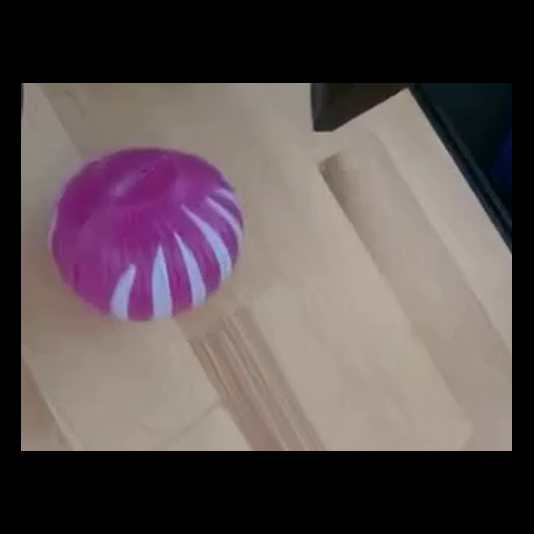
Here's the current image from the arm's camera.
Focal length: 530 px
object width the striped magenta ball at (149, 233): 0.051 metres
